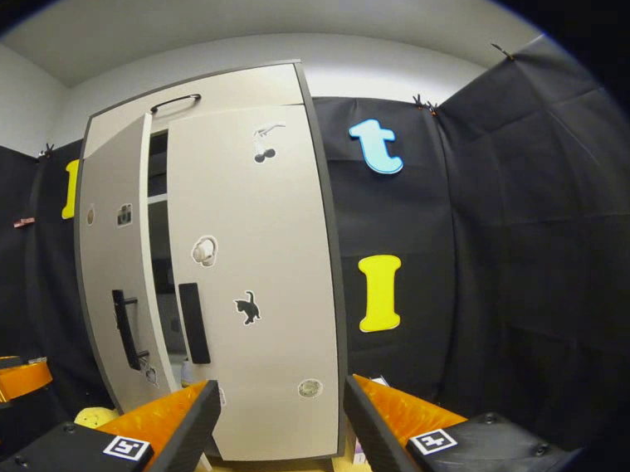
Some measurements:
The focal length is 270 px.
Calculate the distance from pixel (489,295) to pixel (215,221). Give it in centimetres. Reply in plain English.
Around 95.1 centimeters, point to point.
Calculate the distance from pixel (275,399) to pixel (398,161). Give it in centimetres. Reply in plain English.
Around 102.6 centimeters, point to point.
Calculate the distance from pixel (242,123) to pixel (269,381). Give it in centimetres. Reply in plain English.
Around 51.9 centimeters, point to point.
Pixel (242,123) nearer to the lens than pixel (269,381)? Return a boolean.
False
Looking at this photo, is pixel (489,295) or pixel (275,399) farther from where the picture was taken? Reply in plain English.
It would be pixel (489,295).
camera to pixel (398,161) distance pls
Give it in centimetres. Reply in plain English.
I'd say 103.2 centimeters.
i need the depth for pixel (310,80)
Give it in centimetres. Reply in plain English.
Maybe 110.0 centimeters.
From the camera, how far is pixel (215,221) (centimetres)? Reply in plain English.
That's 40.2 centimeters.
